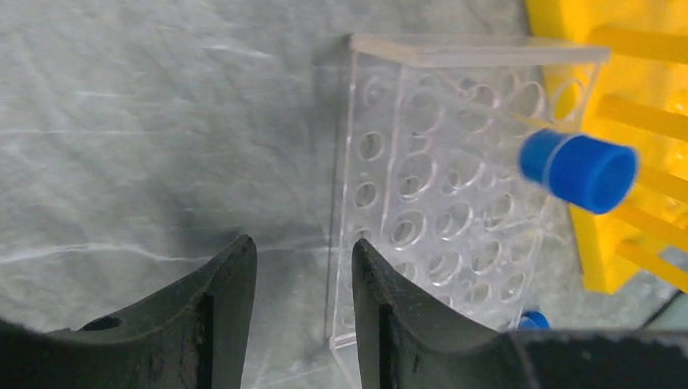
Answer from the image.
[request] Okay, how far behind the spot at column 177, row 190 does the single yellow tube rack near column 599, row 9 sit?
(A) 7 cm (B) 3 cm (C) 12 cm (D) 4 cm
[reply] B
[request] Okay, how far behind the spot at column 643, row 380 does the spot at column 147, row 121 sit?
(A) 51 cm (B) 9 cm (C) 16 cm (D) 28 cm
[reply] B
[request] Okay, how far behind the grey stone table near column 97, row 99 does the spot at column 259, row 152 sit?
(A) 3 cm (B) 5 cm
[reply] A
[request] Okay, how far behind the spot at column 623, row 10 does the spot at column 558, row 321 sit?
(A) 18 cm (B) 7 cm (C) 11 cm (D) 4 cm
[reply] C
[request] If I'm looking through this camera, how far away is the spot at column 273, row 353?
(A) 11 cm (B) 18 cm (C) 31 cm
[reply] B
